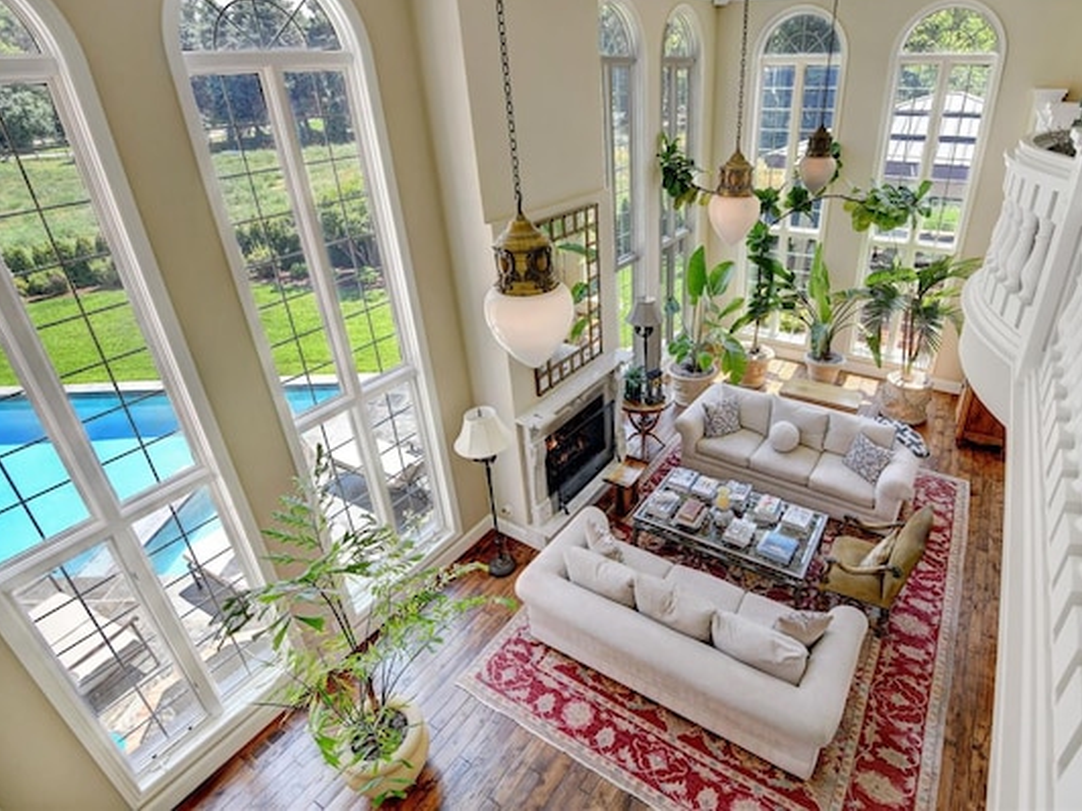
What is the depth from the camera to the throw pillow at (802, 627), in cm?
393.4
